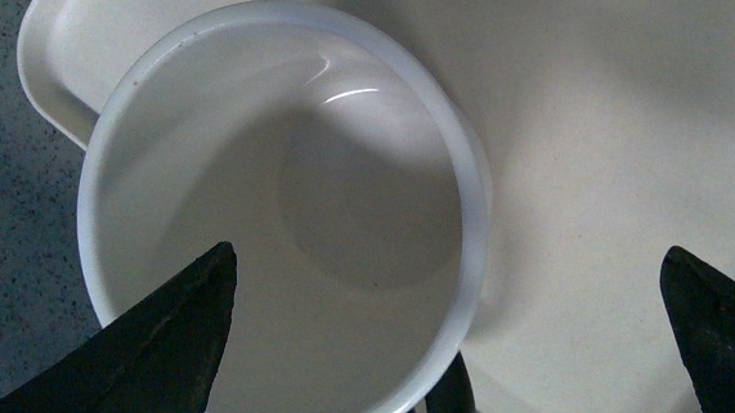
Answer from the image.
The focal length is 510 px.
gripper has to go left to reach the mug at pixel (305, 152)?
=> yes
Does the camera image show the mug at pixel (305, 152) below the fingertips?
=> no
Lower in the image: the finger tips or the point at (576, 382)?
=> the point at (576, 382)
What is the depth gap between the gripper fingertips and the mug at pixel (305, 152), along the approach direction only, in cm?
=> 8.7
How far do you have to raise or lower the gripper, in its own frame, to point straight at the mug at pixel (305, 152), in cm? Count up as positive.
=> -2.8
